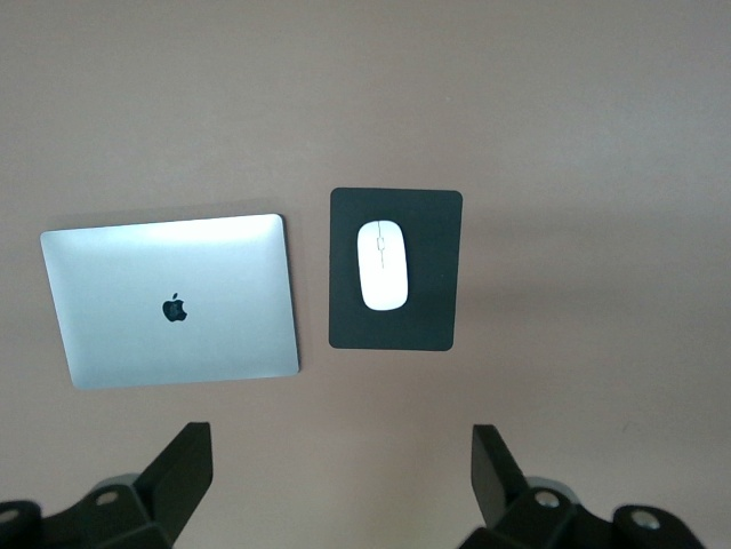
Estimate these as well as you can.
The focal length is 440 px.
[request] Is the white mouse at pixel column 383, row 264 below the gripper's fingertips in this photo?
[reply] No.
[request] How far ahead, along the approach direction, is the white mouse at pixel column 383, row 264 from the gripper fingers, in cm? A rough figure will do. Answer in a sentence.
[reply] Along the tool axis, the white mouse at pixel column 383, row 264 sits beyond the tool tip by 38 centimeters.
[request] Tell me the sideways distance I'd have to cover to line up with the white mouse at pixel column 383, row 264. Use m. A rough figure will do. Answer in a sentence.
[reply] The left-right offset of the white mouse at pixel column 383, row 264 with respect to the end effector is 0.03 meters to the right.
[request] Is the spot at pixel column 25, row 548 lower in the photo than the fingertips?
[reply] Yes.
